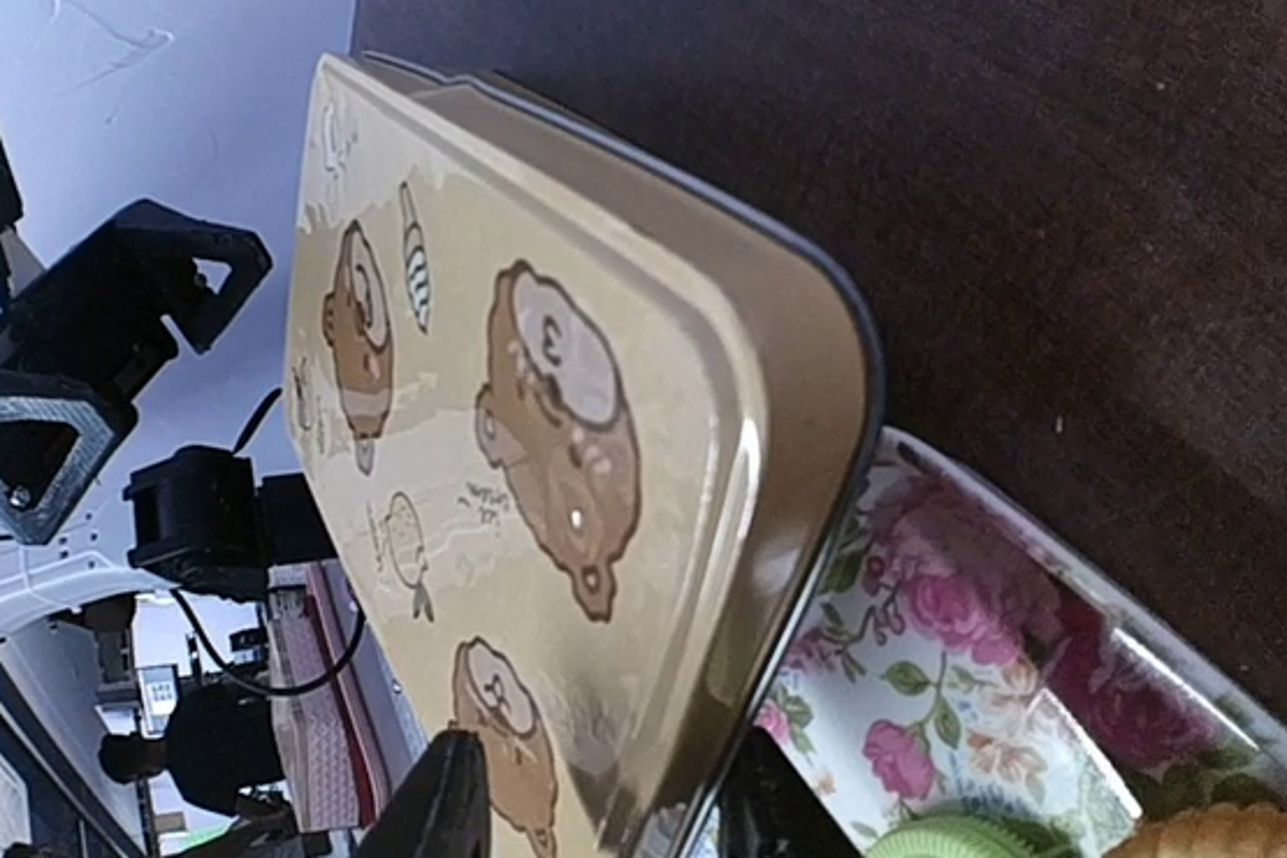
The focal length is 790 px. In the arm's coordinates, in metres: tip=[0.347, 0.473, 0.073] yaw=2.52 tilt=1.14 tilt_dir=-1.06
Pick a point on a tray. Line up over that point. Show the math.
Tray: at (569, 372)
Going straight down, the gripper lands at: (602, 764)
Error right in the image ≈ 0.008 m, ignoring height (the point only appears left of the landing spot because of the viewpoint)
Error up in the image ≈ 0.052 m
Image right, in the arm's axes = (cos(yaw), sin(yaw)) = (cos(2.52), sin(2.52)) = (-0.813, 0.582)
Image up, in the arm's axes = (-sin(yaw), cos(yaw)) = (-0.582, -0.813)
Move = error right × image right + error up × image up = 0.008 × (-0.813, 0.582) + 0.052 × (-0.582, -0.813) = (-0.037, -0.038) m
New position = tip + move = (0.347, 0.473) + (-0.037, -0.038) = (0.310, 0.435) m
Length of the move = √((-0.037)² + (-0.038)²) = 0.053 m
Lined up already (within 0.02 m)? 0.053 ≥ 0.02, so no
